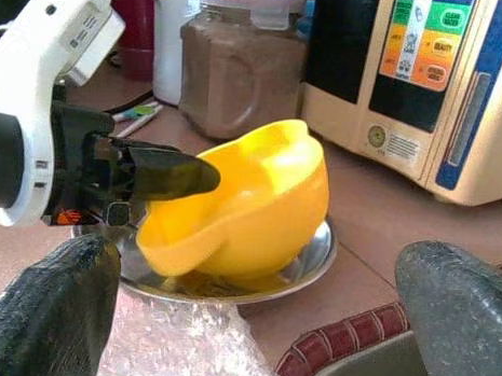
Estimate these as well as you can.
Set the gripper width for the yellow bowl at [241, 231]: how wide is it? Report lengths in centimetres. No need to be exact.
10cm
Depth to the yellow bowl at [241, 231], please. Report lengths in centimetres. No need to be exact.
20cm
